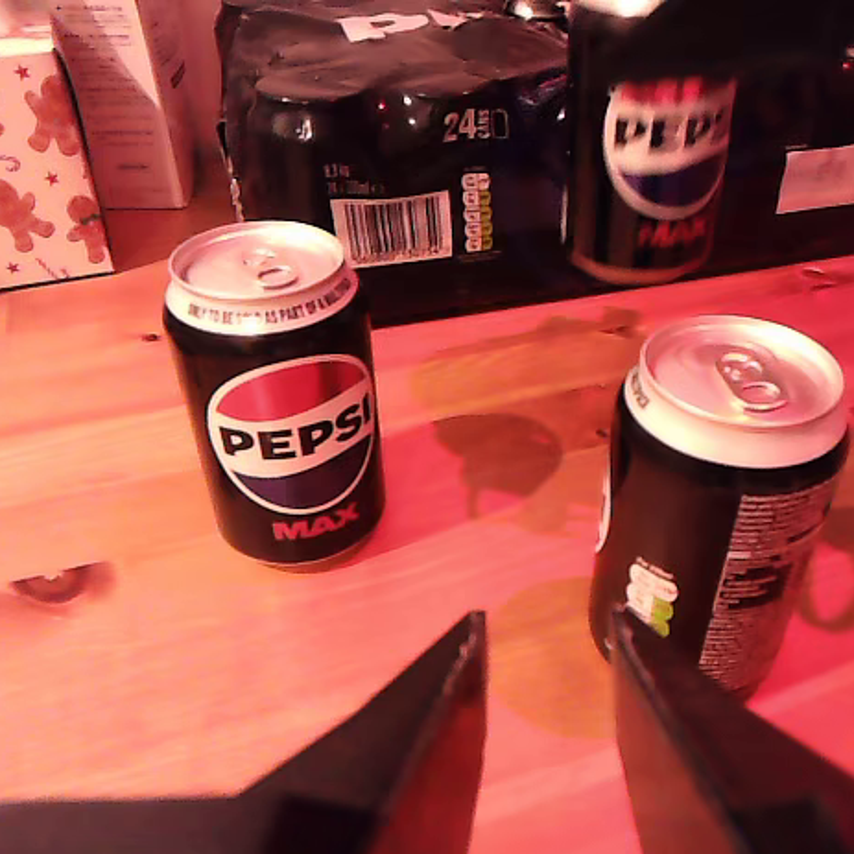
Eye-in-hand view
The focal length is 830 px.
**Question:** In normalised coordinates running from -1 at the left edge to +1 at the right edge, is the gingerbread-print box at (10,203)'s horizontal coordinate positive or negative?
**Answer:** negative

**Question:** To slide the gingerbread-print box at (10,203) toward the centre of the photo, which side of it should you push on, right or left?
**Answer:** left

